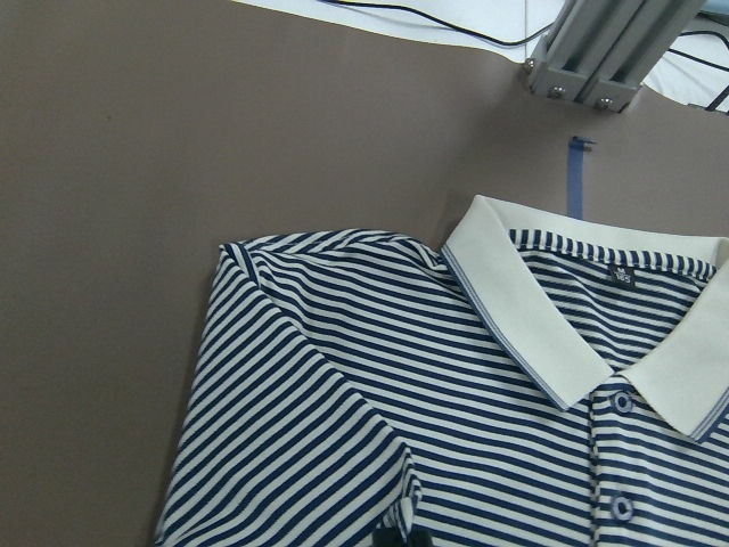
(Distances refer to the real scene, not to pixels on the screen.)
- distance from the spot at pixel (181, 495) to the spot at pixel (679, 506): 0.226 m.
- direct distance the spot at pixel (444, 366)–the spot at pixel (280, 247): 0.103 m.
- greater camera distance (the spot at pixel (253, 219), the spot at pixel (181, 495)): The spot at pixel (253, 219).
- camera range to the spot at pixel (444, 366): 0.262 m.
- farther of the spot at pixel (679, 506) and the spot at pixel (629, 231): The spot at pixel (629, 231).
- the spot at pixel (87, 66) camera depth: 0.313 m.
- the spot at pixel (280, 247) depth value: 0.276 m.
